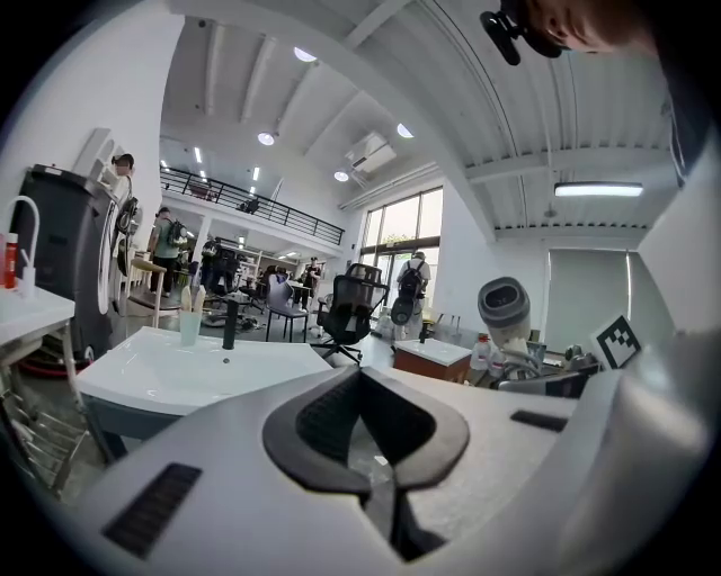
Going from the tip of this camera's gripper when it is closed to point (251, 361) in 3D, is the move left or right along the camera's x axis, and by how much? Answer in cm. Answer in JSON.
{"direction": "left", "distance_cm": 37.3}

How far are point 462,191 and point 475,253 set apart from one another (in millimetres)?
1994

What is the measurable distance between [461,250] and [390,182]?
348.0cm

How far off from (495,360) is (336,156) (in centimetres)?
761.9

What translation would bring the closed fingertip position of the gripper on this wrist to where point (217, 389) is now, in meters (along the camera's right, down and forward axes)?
(-0.363, 0.208, 0.201)

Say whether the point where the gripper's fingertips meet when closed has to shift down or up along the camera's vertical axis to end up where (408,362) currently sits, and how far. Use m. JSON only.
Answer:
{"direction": "down", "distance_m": 0.488}

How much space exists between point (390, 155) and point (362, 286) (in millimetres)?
5216

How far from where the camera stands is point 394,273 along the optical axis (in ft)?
18.187

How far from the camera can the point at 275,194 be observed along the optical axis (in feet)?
18.501

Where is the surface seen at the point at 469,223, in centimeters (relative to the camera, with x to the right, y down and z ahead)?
(266.8, -153.9, 359.0)

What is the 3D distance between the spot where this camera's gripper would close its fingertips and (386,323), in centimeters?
367.5

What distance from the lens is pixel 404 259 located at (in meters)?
5.341

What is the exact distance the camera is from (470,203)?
2105mm

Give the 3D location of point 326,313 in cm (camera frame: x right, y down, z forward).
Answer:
(-36.1, 29.3, 178.0)

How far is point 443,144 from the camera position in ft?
4.258

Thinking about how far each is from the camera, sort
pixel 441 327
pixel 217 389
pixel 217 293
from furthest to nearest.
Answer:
pixel 441 327
pixel 217 293
pixel 217 389

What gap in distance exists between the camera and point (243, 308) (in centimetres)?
305.5

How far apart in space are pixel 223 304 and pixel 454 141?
4518 millimetres

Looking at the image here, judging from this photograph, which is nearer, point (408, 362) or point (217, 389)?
point (217, 389)

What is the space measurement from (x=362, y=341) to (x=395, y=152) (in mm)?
5581

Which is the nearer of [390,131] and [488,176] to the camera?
[488,176]

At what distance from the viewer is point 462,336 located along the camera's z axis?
10.258 feet

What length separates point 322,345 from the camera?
186.0 centimetres

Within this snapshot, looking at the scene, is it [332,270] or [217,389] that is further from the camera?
[332,270]

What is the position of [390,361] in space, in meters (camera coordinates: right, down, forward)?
(0.409, 1.021, 2.150)

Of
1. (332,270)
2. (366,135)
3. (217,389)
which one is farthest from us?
(332,270)

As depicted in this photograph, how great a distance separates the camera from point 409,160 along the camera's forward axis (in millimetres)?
4957
